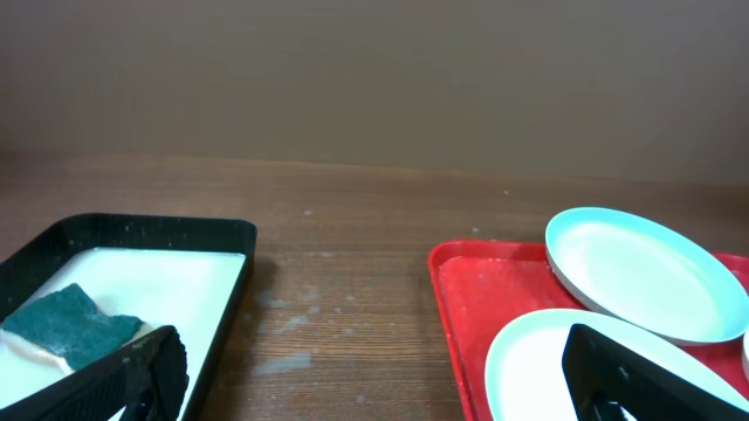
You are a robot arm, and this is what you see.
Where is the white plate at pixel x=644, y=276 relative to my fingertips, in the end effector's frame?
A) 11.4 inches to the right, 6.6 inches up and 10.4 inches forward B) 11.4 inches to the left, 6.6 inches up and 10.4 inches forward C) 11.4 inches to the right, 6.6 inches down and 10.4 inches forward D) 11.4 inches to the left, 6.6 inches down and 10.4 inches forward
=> C)
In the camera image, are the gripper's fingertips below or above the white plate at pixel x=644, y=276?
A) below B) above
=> A)
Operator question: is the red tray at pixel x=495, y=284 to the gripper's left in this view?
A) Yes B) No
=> B)
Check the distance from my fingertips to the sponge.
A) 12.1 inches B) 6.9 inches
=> A)
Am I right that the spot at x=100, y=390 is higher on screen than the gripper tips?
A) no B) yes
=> A)
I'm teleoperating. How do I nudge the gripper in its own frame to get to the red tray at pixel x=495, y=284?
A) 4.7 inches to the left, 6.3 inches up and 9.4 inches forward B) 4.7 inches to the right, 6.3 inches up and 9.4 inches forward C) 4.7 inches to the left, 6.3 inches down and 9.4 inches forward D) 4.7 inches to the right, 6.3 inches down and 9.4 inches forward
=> D)
